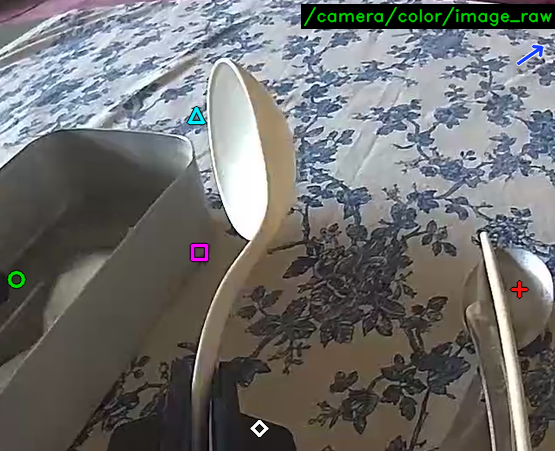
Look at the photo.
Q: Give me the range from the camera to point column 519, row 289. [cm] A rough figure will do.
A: ~22 cm
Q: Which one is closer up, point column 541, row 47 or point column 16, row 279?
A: point column 16, row 279
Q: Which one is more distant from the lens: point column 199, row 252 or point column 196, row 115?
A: point column 196, row 115
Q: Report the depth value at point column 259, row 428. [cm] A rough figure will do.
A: ~10 cm
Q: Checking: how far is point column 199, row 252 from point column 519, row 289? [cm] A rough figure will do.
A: ~16 cm
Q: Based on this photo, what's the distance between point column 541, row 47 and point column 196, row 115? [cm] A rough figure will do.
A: ~33 cm
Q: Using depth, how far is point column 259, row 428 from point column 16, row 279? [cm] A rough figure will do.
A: ~24 cm
